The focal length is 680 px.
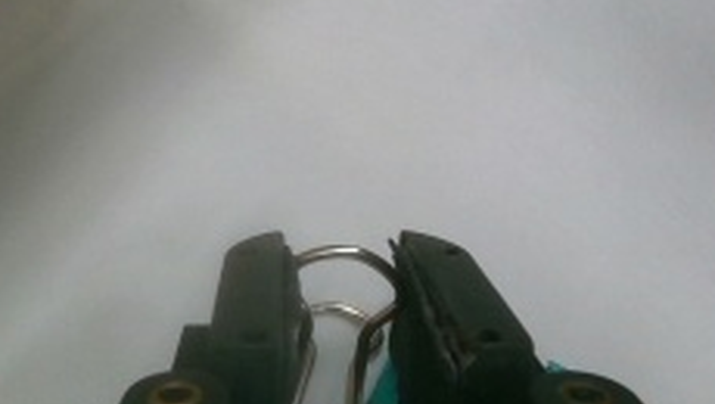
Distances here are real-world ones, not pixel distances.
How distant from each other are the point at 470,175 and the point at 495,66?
45mm

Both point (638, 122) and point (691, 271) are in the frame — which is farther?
point (638, 122)

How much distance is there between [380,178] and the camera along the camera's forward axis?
16.6 centimetres

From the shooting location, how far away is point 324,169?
0.16 meters

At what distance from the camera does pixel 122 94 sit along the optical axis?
16.0cm

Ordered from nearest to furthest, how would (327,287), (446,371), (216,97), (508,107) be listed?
1. (446,371)
2. (327,287)
3. (216,97)
4. (508,107)

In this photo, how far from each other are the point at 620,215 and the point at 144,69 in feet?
0.41

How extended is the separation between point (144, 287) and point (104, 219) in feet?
0.06

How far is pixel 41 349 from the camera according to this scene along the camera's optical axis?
118 millimetres

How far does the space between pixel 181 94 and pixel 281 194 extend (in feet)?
0.12

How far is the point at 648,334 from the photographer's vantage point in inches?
6.28

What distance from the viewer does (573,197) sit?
179 mm

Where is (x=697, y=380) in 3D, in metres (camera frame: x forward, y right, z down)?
(0.156, 0.074, 0.040)

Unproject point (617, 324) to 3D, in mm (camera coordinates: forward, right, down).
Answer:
(159, 58, 28)

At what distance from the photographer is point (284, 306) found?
8.6 centimetres

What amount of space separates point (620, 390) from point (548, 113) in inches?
5.24

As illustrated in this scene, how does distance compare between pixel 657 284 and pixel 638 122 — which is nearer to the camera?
pixel 657 284

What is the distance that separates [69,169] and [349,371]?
77 mm

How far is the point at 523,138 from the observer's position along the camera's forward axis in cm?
18.8

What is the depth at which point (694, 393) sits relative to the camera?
15.3 cm

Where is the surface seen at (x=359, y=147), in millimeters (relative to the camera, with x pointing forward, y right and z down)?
(170, 0, -13)

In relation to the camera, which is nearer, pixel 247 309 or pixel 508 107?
pixel 247 309

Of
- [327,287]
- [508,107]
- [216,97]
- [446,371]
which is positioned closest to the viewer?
[446,371]
